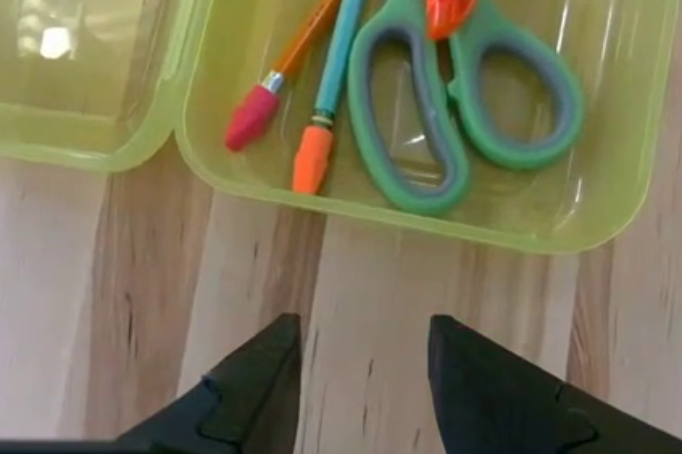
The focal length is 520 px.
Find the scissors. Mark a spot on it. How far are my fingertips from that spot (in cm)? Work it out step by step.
Where the fingertips would meet: at (375, 342), depth ≈ 11.0 cm
Scissors: at (466, 99), depth ≈ 17.4 cm
Ahead = object depth - fingertip depth = 17.4 - 11.0 = 6.4 cm
Right of the fingertips ≈ 3.7 cm
Down from the fingertips ≈ -7.0 cm
Straight-line distance = √(ahead² + right² + down²) = √(6.4² + 3.7² + (-7.0)²) = 10.2 cm
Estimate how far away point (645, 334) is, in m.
0.17
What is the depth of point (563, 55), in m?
0.18
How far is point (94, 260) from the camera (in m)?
0.20
